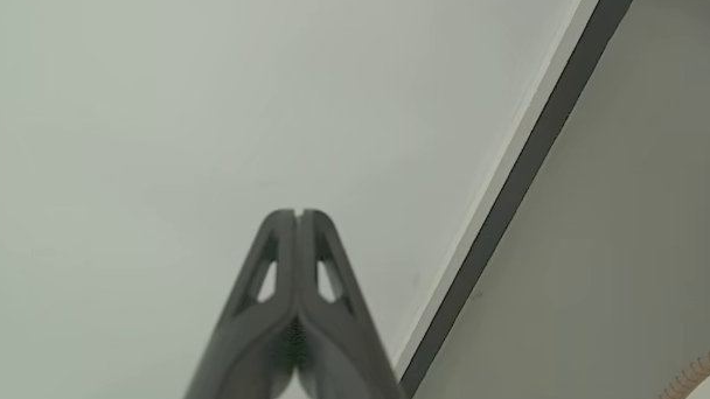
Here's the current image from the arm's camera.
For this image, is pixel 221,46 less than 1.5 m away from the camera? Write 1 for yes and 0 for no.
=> 1
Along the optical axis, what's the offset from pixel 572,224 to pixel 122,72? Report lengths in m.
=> -0.105 m
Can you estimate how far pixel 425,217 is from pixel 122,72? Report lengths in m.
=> 0.458 m
